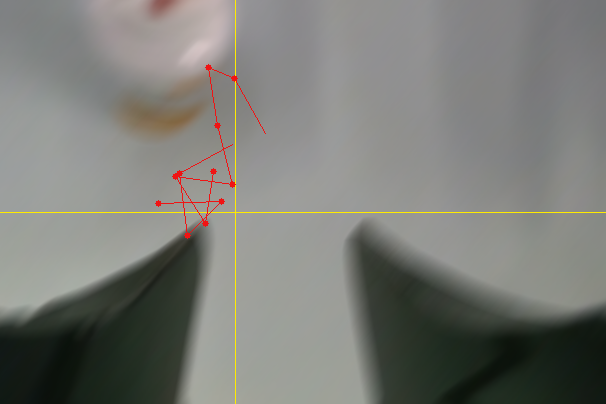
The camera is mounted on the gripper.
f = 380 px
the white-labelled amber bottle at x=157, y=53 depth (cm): 12.2
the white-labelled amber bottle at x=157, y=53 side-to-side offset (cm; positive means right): -3.8
